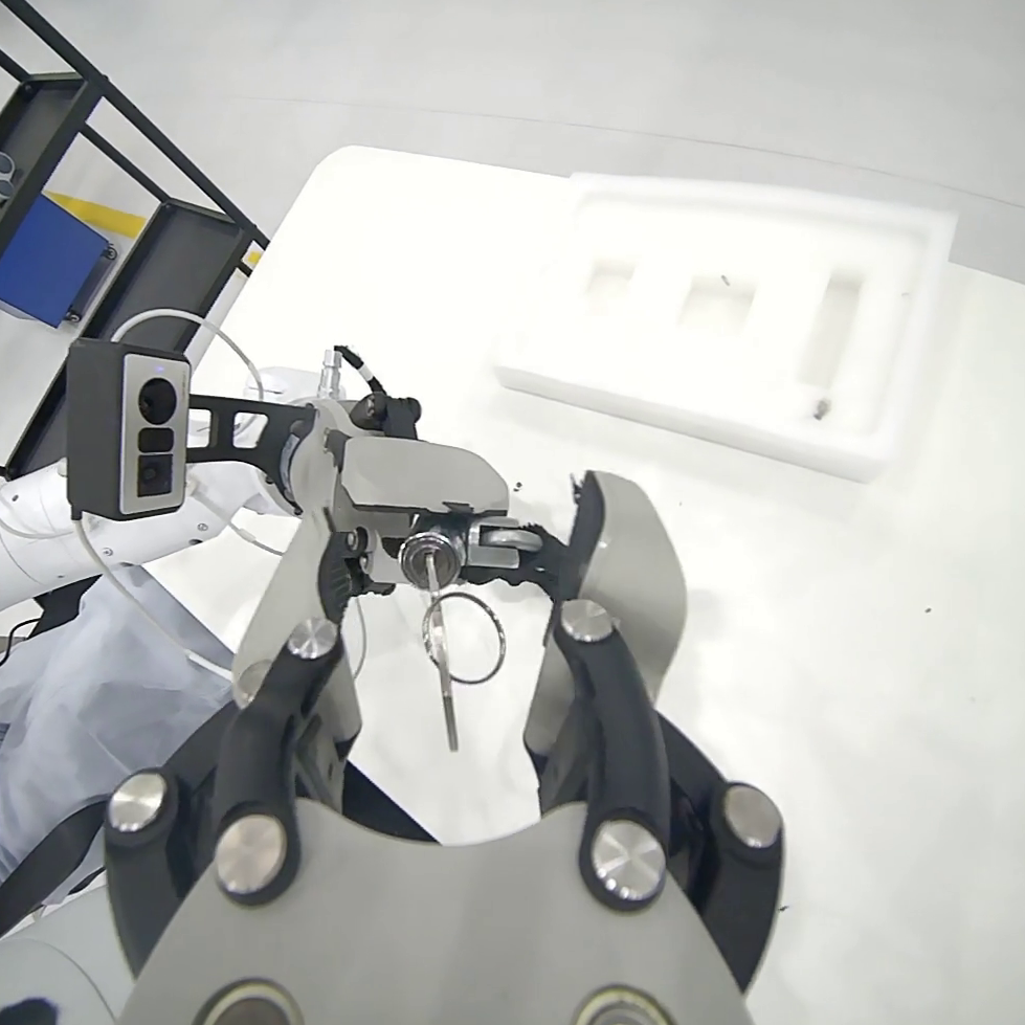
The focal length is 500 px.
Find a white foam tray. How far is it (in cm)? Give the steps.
Position in the image: (755, 318)
Edges: (550, 253), (924, 353)
Span in pixels = √((924 - 550)² + (353 - 253)²) = 387 px
Real span ≈ 30.3 cm
Depth = focal length · real span / span in pixels = 500 · 30.3 / 387 = 39.1 cm
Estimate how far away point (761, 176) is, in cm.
102.7
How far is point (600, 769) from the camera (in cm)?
6.5
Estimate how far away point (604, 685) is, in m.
0.076
